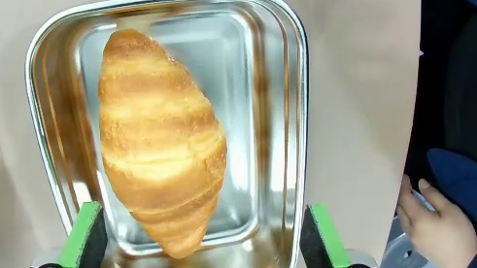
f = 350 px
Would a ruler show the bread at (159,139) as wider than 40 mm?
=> yes
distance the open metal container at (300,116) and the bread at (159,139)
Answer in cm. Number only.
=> 7
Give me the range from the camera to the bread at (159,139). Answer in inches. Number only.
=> 7
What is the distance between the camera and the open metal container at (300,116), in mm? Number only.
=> 166
